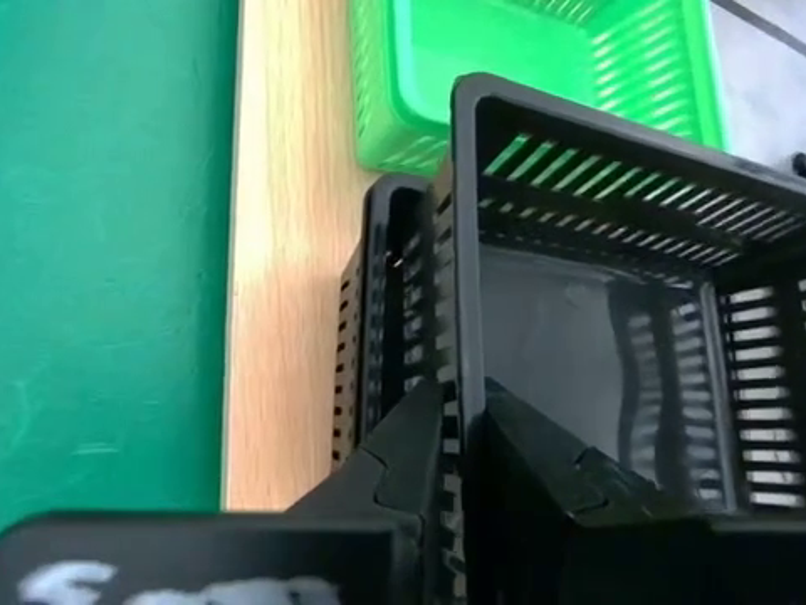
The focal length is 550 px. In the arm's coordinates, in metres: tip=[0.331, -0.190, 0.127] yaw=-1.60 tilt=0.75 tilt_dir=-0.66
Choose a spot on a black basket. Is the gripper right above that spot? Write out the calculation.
Black basket: at (375, 377)
Going straight down, the gripper lands at: (336, 409)
Gap right in the image: about -0.003 m
Gap up in the image: about 0.007 m
Image right, in the arm's axes = (cos(yaw), sin(yaw)) = (cos(-1.60), sin(-1.60)) = (-0.029, -1.000)
Image up, in the arm's axes = (-sin(yaw), cos(yaw)) = (1.000, -0.029)
Move = gap right * image right + gap up * image up = -0.003 * (-0.029, -1.000) + 0.007 * (1.000, -0.029) = (0.007, 0.003) m
Target = tip + move = (0.331, -0.190) + (0.007, 0.003) = (0.338, -0.187) m
Distance to move = sqrt(0.007^2 + 0.003^2) = 0.008 m
Lined up (within 0.02 m)? 0.008 < 0.02, so yes
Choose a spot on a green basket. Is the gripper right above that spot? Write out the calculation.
Green basket: at (613, 52)
Going straight down, the gripper lands at: (336, 409)
Gap right in the image: about 0.127 m
Gap up in the image: about 0.163 m
Image right, in the arm's axes = (cos(yaw), sin(yaw)) = (cos(-1.60), sin(-1.60)) = (-0.029, -1.000)
Image up, in the arm's axes = (-sin(yaw), cos(yaw)) = (1.000, -0.029)
Move = gap right * image right + gap up * image up = 0.127 * (-0.029, -1.000) + 0.163 * (1.000, -0.029) = (0.159, -0.132) m
Target = tip + move = (0.331, -0.190) + (0.159, -0.132) = (0.490, -0.322) m
Distance to move = sqrt(0.159^2 + (-0.132)^2) = 0.207 m
Lined up (within 0.02 m)? 0.207 >= 0.02, so no
